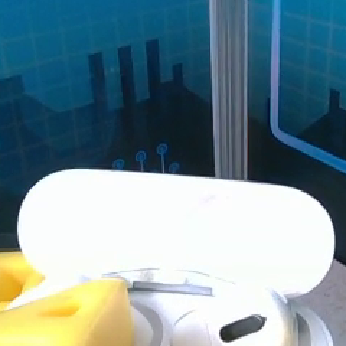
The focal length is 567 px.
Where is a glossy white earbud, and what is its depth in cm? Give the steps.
Position in the image: (232, 330)
Opposite edges: (173, 332), (296, 332)
Size in pixels = 296 - 173 = 123 px
Physical size ~ 2.1 cm
Distance = focal length * physical size / size in pixels = 567 * 2.1 / 123 = 9.7 cm
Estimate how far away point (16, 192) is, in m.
0.72
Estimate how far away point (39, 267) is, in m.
0.11
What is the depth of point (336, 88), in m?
0.74
